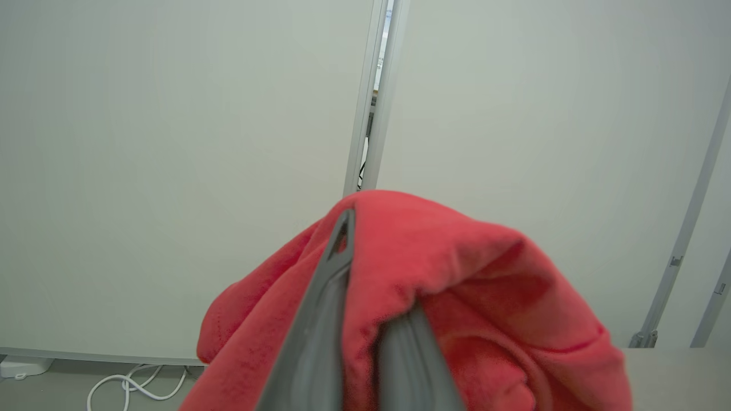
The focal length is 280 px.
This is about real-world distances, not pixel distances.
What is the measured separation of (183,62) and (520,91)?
731 mm

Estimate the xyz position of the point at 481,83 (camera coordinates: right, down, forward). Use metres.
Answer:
(0.273, -0.277, 0.631)

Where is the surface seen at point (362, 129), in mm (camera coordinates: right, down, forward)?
(0, -169, 624)

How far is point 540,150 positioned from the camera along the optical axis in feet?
2.271

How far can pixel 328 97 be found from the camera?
596 mm

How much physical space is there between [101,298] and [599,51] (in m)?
1.310

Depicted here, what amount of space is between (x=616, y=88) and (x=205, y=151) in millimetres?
1000

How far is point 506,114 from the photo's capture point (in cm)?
65.7

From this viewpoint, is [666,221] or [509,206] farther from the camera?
[666,221]

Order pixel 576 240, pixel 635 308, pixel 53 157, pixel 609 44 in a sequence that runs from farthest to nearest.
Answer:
pixel 635 308, pixel 576 240, pixel 609 44, pixel 53 157

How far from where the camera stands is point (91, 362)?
2.269ft

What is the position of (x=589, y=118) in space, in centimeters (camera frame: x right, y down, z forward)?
(57.9, -22.1, 69.1)

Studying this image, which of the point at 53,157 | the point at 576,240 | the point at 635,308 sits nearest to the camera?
the point at 53,157

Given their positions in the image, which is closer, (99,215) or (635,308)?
(99,215)

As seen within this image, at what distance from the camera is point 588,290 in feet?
2.701

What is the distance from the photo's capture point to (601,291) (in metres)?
0.836

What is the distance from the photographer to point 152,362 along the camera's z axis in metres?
0.664

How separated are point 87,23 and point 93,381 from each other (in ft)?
2.627

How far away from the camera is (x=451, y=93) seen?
0.628m

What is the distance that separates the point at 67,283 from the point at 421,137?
2.804 feet

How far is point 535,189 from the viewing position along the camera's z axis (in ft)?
2.351

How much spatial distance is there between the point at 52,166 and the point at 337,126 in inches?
22.93

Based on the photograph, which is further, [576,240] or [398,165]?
[576,240]
